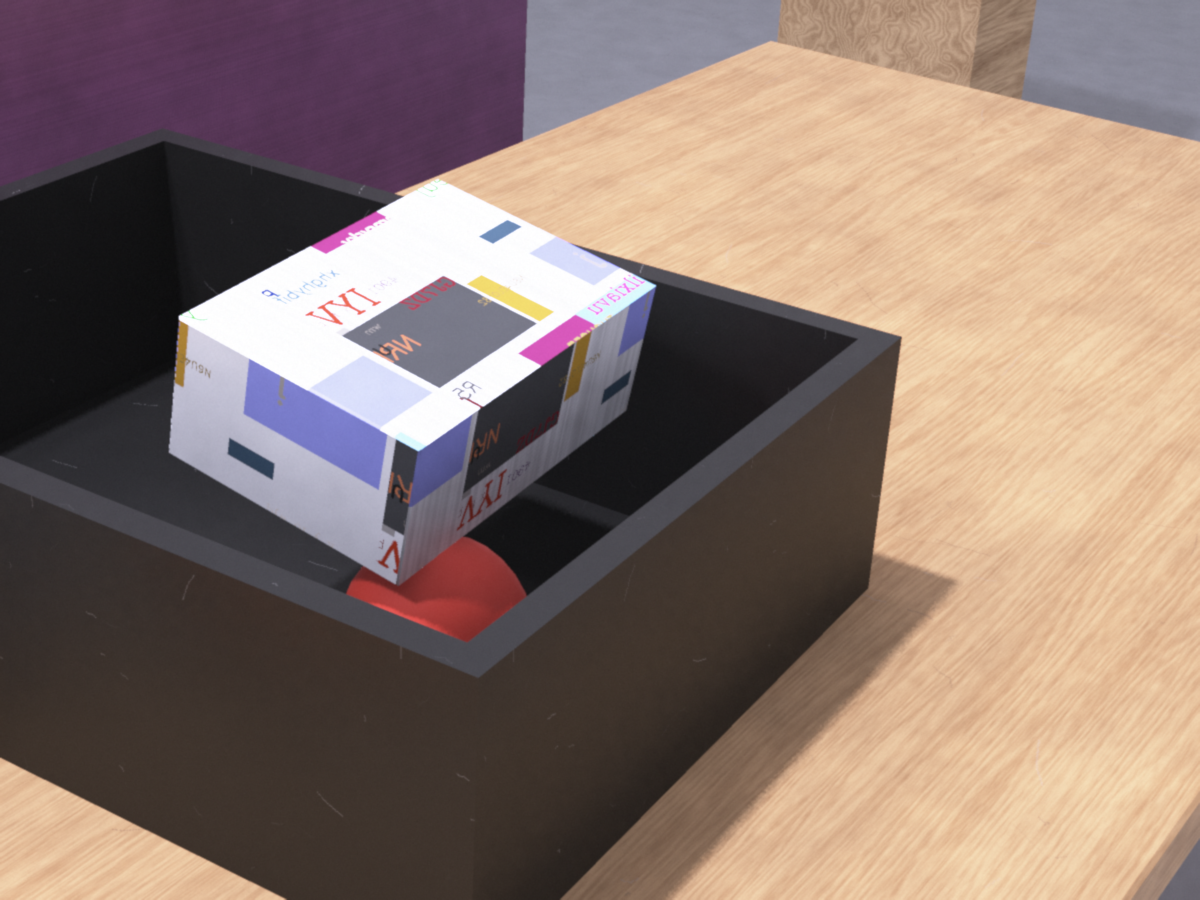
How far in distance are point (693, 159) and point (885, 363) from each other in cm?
56.9

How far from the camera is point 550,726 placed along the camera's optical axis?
62.4cm

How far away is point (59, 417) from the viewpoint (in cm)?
95.4

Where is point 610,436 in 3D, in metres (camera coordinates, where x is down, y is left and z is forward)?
(-0.006, -0.005, 0.886)

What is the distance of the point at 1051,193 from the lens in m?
1.314

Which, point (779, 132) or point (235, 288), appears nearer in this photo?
point (235, 288)

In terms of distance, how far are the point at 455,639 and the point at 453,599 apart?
11.9cm

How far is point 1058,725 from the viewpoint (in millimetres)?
774

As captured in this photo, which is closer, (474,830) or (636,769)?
(474,830)

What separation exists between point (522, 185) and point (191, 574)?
0.690m

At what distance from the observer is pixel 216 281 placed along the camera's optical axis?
0.982 m

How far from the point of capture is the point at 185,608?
2.076 feet

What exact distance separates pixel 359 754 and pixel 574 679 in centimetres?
7.2

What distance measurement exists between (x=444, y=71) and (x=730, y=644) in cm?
103.2

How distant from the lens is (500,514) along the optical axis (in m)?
0.893

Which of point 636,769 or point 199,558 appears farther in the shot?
point 636,769

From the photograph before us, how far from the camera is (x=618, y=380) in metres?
0.796

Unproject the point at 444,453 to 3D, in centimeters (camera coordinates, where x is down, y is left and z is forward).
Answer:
(0.1, 5.4, 68.4)

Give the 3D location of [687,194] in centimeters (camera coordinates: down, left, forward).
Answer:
(-16.5, -5.7, 127.8)

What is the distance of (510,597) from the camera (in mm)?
724

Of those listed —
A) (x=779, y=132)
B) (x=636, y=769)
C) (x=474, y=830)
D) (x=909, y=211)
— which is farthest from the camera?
(x=779, y=132)

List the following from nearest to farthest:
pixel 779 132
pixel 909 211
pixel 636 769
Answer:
1. pixel 636 769
2. pixel 909 211
3. pixel 779 132

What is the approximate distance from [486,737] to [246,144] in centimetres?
99.3
